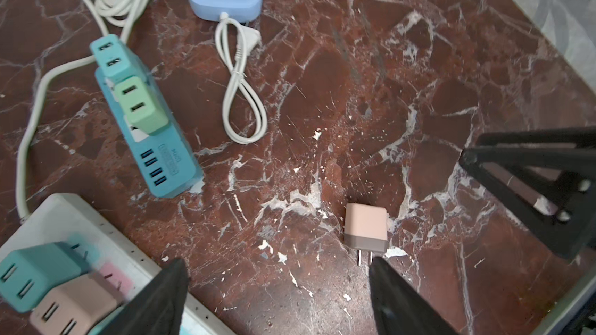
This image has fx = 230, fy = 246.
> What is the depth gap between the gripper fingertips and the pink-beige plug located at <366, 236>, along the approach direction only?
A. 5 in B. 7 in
A
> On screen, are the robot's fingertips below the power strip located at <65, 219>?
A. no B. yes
B
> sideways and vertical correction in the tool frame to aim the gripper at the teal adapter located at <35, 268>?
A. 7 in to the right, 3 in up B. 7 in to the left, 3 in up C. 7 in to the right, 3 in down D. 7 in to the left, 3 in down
D
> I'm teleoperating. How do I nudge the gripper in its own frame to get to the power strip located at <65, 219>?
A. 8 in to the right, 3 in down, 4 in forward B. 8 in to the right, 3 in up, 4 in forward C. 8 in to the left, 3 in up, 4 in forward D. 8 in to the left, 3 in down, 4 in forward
D
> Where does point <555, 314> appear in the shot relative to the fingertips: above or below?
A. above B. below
B
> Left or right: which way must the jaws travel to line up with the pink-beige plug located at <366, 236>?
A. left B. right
B
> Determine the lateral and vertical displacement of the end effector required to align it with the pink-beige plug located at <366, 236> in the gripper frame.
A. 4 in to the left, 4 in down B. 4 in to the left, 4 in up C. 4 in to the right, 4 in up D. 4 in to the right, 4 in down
D
